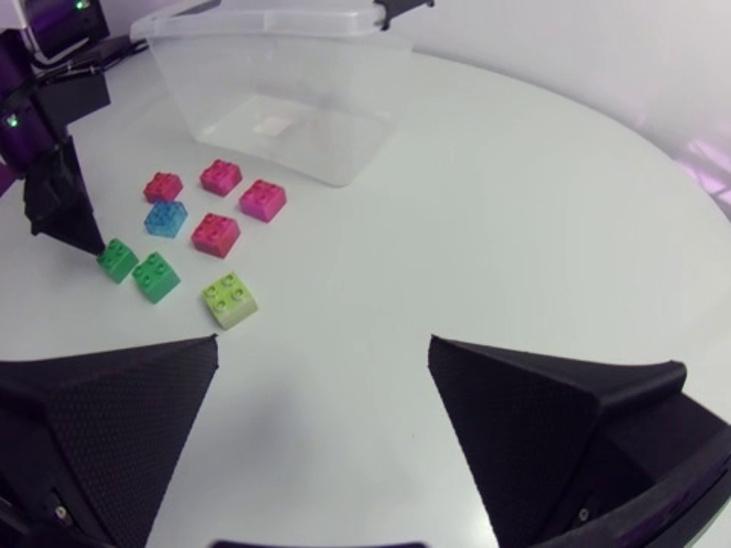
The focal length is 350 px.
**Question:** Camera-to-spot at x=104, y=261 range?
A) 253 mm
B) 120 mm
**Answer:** A

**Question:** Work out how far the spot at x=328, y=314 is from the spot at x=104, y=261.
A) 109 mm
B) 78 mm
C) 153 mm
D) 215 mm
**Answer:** D

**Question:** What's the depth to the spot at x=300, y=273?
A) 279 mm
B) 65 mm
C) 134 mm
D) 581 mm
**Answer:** A

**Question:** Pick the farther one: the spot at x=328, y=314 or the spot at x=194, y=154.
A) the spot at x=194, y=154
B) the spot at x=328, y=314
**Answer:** A

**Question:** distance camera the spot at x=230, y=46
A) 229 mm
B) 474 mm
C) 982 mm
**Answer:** A

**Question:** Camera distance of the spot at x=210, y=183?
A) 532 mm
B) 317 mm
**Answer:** B

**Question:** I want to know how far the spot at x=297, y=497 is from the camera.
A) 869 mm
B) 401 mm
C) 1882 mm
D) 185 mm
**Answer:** D

